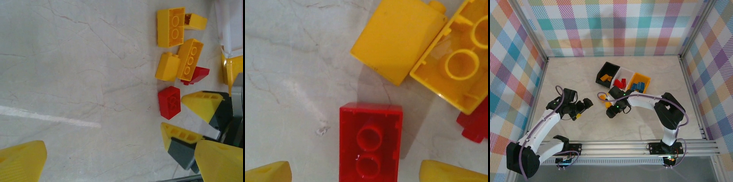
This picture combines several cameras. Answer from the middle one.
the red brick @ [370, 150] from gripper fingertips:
1.4 cm.
